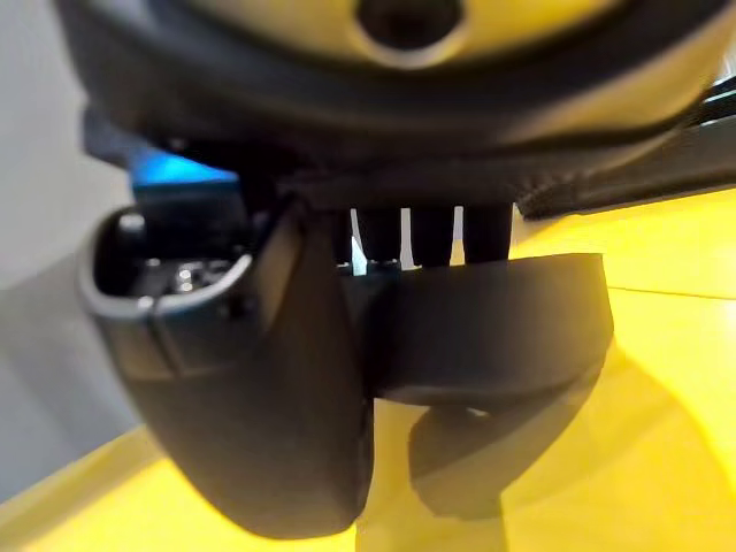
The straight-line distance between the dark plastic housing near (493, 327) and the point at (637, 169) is 25.0 centimeters.
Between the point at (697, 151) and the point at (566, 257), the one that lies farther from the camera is the point at (697, 151).
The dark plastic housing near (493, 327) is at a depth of 10.9 centimeters.
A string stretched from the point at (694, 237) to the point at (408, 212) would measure 16.1 centimeters.
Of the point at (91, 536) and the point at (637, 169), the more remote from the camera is the point at (637, 169).
